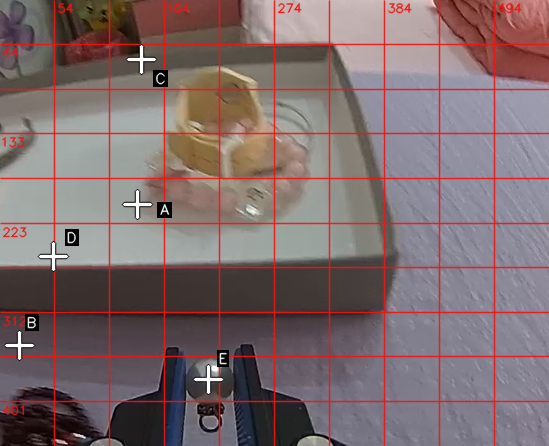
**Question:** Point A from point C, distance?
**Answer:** 14.1 cm

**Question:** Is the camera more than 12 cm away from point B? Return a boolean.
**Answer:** true

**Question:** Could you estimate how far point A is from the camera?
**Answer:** 24.1 cm

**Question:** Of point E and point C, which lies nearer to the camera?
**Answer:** point E

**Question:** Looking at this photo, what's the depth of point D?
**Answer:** 21.6 cm

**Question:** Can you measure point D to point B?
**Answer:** 5.4 cm

